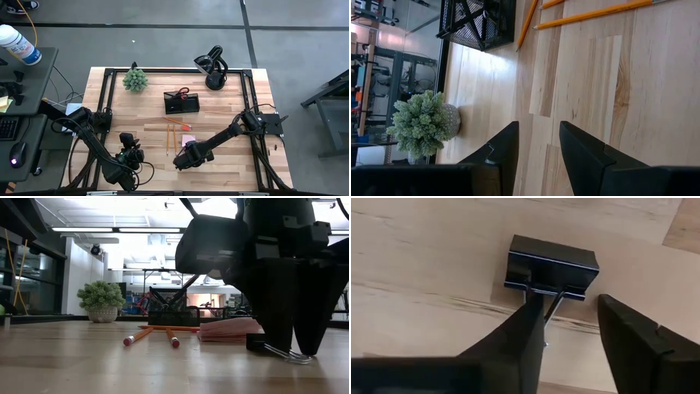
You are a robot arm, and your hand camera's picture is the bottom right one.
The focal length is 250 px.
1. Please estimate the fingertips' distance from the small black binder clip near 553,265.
0.025 meters.
